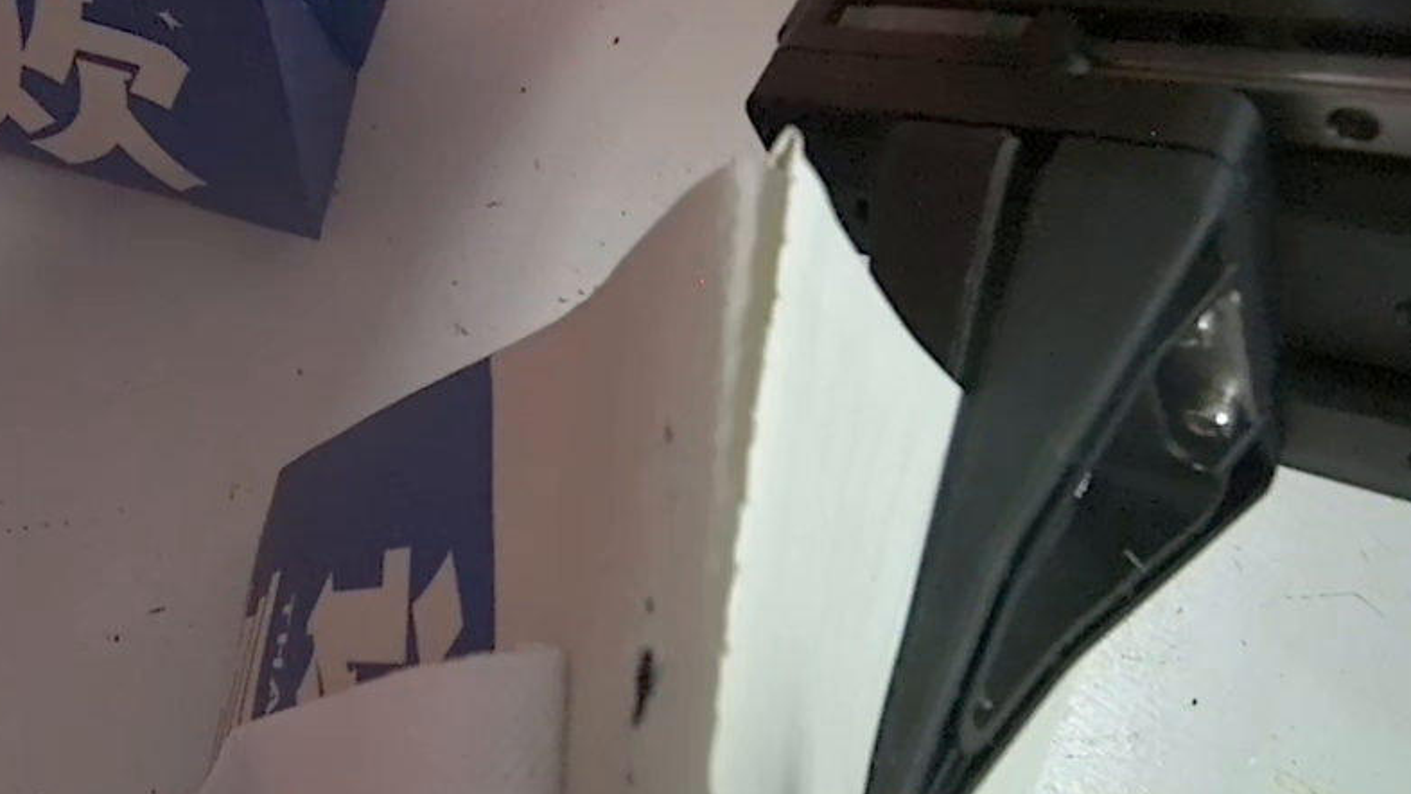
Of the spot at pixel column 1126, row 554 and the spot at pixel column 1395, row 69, the spot at pixel column 1395, row 69 is higher.
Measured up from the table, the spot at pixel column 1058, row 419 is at two hundred twenty-seven millimetres.
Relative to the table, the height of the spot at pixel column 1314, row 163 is two hundred thirty-three millimetres.
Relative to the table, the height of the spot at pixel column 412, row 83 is zero millimetres.
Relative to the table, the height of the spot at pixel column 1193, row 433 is two hundred nine millimetres.
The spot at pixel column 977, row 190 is two hundred twenty-four millimetres above the table.
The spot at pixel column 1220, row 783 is zero millimetres above the table.
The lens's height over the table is three hundred fifty-three millimetres.
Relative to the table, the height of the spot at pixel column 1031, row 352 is two hundred twenty-five millimetres.
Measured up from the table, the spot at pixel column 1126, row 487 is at two hundred seven millimetres.
